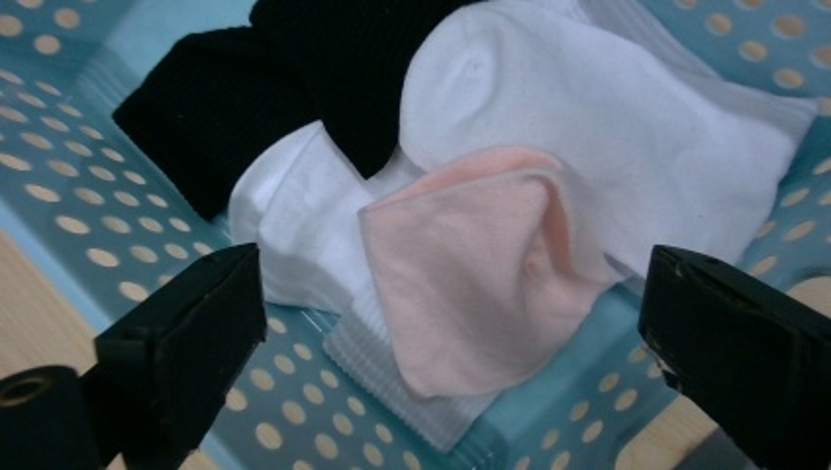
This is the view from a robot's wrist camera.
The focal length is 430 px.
Q: Suppose the image is rotated 180 degrees. Which of the black sock at pixel <265, 81> or the pink sock at pixel <471, 265> would end up nearer the top edge?
[a] the black sock
[b] the pink sock
A: b
Q: To get the black sock at pixel <265, 81> sliding away from the pink sock at pixel <471, 265>, which side of it do I hit, left or right, camera view?
[a] left
[b] right
A: b
Q: The black sock at pixel <265, 81> would fall on which page of a book spread, left or right, if the image is printed as-is?
[a] left
[b] right
A: a
Q: Suppose a bug flipped the camera feed horizontally. Would the white socks at pixel <610, 128> then show up to the right or left of the pink sock at pixel <471, 265>?
[a] right
[b] left
A: b
Q: Stitching this image onto the right end of a panorama, would the white socks at pixel <610, 128> sit nearer the stitch line than the far edge?
[a] yes
[b] no
A: b
